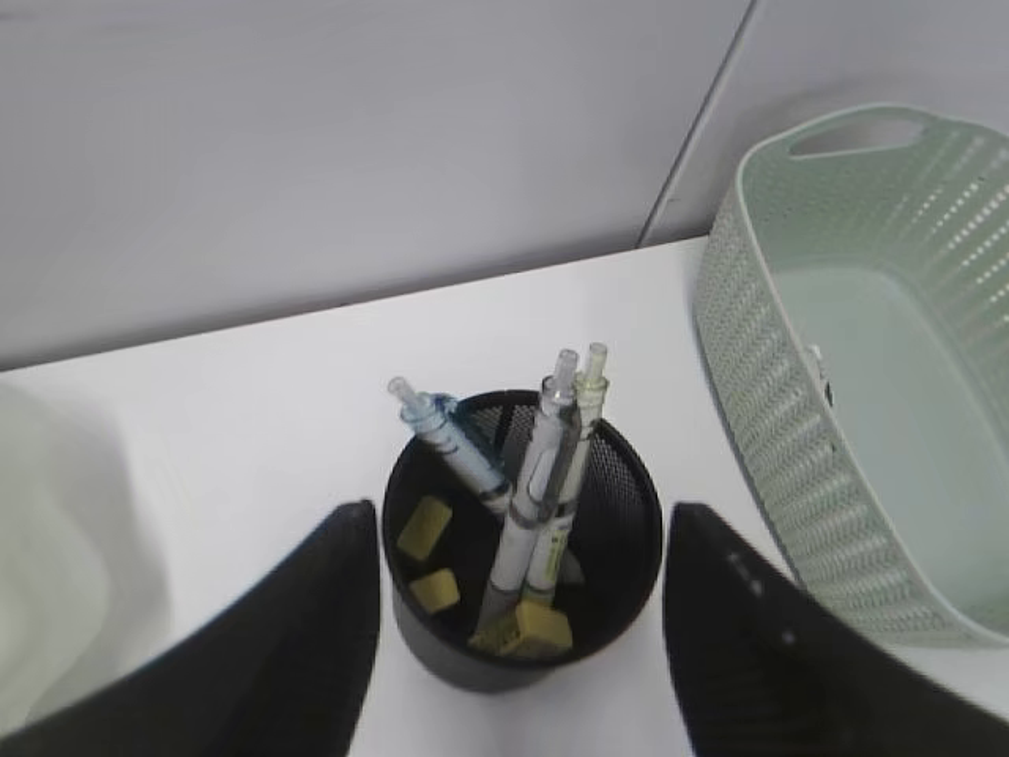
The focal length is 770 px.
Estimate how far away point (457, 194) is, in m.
0.33
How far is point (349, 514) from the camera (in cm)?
11.1
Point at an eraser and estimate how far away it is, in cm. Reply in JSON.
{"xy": [426, 527], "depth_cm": 26.0}
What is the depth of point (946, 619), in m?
0.24
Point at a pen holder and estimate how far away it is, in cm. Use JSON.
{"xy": [615, 543], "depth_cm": 26.1}
